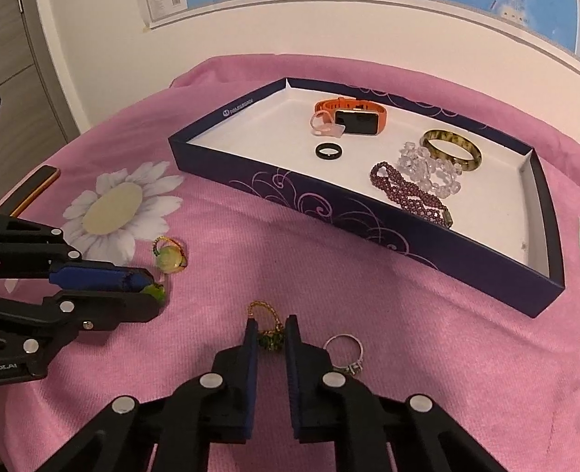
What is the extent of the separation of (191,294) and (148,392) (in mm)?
58

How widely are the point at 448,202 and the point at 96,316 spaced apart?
0.750 feet

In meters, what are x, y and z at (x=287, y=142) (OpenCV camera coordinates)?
(-0.001, -0.085, 0.250)

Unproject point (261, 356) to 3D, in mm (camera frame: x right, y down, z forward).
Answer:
(-13, 54, 120)

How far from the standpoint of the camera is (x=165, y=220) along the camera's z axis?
19.0cm

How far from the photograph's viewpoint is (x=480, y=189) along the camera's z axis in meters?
0.195

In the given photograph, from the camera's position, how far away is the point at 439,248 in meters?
0.135

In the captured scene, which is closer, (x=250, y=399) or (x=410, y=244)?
(x=250, y=399)

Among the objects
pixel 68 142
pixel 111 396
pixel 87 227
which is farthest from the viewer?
pixel 68 142

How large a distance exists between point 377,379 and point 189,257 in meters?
0.124

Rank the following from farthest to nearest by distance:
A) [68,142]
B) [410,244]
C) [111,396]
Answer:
1. [68,142]
2. [410,244]
3. [111,396]

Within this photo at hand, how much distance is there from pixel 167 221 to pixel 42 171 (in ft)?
0.927

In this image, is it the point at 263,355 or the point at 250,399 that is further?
the point at 263,355

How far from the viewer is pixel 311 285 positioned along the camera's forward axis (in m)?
0.146

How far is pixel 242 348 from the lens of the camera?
9.4cm

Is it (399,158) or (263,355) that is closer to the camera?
(263,355)

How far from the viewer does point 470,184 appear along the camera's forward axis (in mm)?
199

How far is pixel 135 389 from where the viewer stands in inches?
4.19

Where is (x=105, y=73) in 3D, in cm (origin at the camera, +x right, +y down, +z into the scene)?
(-59.7, -56.1, 68.2)

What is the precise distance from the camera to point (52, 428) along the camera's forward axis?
8.2 centimetres

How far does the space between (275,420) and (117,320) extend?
0.286ft

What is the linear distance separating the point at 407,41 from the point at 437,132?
0.156 meters

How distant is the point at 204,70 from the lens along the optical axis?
0.461 m
